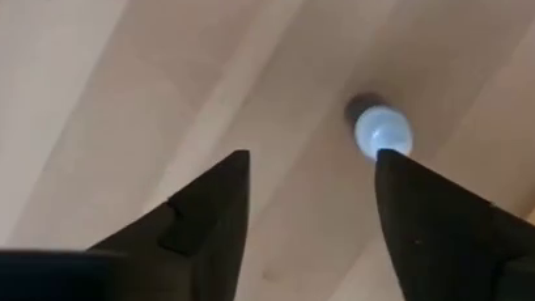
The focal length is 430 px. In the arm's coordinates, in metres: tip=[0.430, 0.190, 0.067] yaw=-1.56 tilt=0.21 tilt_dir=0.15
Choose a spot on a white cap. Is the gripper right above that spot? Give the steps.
White cap: at (378, 134)
Going straight down, the gripper lands at: (294, 120)
Error right in the picture ≈ 0.027 m
Error up in the picture ≈ 0.002 m
Picture right, in the arm's axes = (cos(yaw), sin(yaw)) = (cos(-1.56), sin(-1.56)) = (0.011, -1.000)
Picture up, in the arm's axes = (-sin(yaw), cos(yaw)) = (1.000, 0.011)
Move = error right × picture right + error up × picture up = 0.027 × (0.011, -1.000) + 0.002 × (1.000, 0.011) = (0.002, -0.027) m
Target = tip + move = (0.430, 0.190) + (0.002, -0.027) = (0.432, 0.163) m
Distance to move = √(0.002² + (-0.027)²) = 0.027 m
Lined up (within 0.02 m)? 0.027 ≥ 0.02, so no
